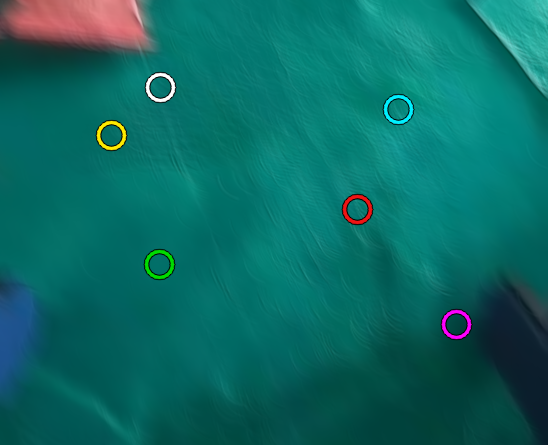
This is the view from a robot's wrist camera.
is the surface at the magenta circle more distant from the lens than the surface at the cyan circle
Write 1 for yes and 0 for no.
0
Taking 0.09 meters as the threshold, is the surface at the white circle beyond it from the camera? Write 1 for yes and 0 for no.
1
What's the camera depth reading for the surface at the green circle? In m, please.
Roughly 0.119 meters.
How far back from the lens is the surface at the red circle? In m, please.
0.127 meters, roughly.
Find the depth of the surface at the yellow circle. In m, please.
The camera is 0.135 meters from the surface at the yellow circle.
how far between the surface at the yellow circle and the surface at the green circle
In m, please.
About 0.040 meters, straight-line.
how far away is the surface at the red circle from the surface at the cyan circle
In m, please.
About 0.035 meters, straight-line.
